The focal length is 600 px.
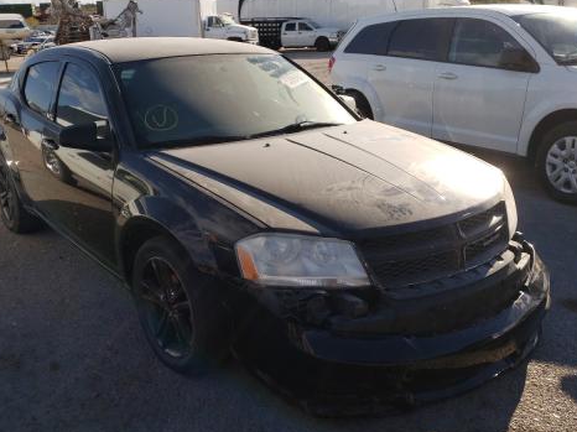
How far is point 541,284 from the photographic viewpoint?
9.98 feet

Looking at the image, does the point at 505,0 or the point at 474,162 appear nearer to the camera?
the point at 474,162

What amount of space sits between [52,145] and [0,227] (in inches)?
78.6

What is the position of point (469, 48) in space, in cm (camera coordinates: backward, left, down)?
(-655, -190, -176)

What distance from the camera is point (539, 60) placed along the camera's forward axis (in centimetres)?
595

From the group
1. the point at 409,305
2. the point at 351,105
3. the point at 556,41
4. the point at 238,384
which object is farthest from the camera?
the point at 556,41

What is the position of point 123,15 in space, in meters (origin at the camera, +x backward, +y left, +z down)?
(-30.31, 8.29, -10.04)

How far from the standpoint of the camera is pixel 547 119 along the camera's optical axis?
5950 millimetres

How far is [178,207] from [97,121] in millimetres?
966

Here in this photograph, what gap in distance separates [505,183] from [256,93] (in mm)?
1567

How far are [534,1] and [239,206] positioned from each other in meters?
17.7

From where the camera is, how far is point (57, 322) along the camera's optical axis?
371 centimetres

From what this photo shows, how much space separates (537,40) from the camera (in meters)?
6.07

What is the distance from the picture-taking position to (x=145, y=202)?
9.82ft

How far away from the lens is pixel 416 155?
3.28m

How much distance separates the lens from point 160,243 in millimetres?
2945

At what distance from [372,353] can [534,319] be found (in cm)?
95

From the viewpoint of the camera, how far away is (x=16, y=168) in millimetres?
4776

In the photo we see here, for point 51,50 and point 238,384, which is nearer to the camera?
point 238,384

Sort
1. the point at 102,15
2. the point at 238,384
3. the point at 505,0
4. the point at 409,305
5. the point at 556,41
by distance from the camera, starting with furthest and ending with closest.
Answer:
the point at 505,0
the point at 102,15
the point at 556,41
the point at 238,384
the point at 409,305

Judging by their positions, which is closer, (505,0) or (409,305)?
(409,305)

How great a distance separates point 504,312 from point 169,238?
1.59 metres

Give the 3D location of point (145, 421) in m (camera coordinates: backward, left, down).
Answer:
(-2.76, 0.67, 0.96)
